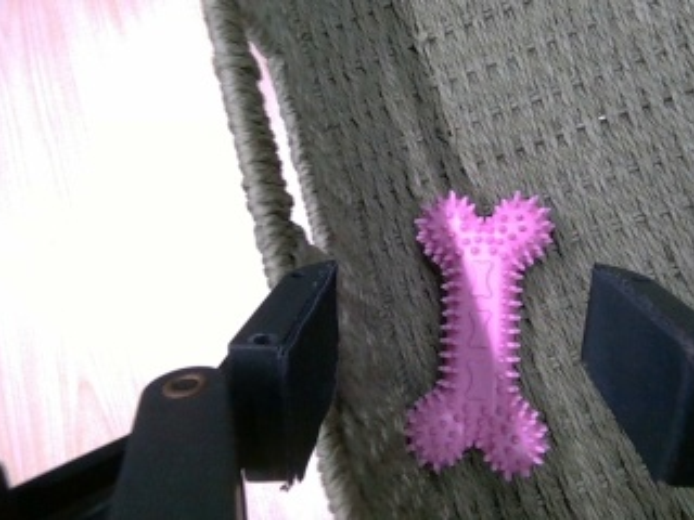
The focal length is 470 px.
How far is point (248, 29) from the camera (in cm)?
14.7
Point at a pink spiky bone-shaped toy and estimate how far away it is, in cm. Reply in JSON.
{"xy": [476, 414], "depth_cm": 18.8}
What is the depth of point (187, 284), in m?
0.253
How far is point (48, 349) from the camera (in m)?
0.263
